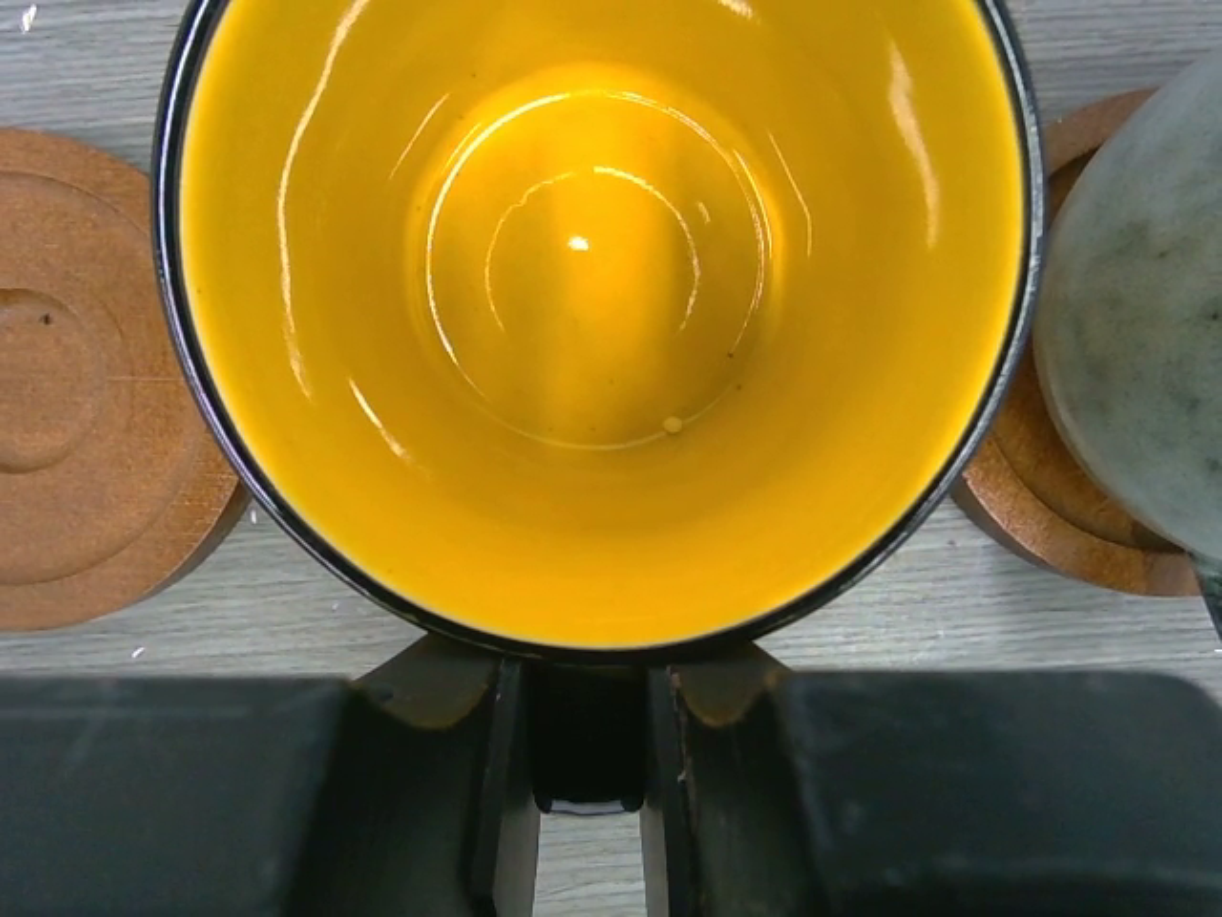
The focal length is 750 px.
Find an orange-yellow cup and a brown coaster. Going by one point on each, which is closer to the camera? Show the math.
Orange-yellow cup: at (600, 319), depth ~ 13.9 cm
Brown coaster: at (121, 491), depth ~ 16.3 cm
Depths: 13.9 < 16.3
Closer to the camera: orange-yellow cup
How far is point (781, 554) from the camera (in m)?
0.090
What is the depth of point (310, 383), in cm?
9.9
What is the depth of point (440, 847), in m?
0.062
